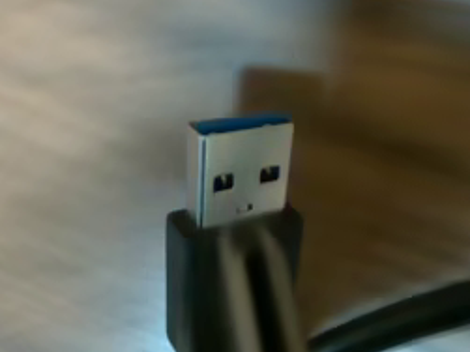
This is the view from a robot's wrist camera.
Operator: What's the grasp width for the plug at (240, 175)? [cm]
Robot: I'd say 1.4cm.
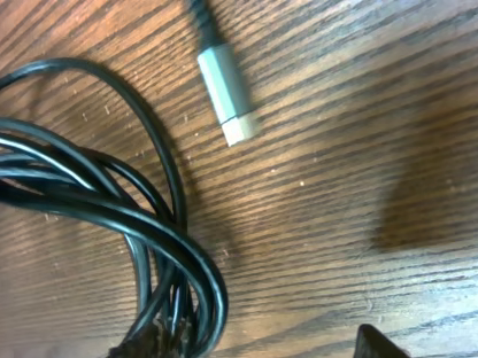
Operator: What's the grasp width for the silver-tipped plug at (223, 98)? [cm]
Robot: I'd say 1.2cm.
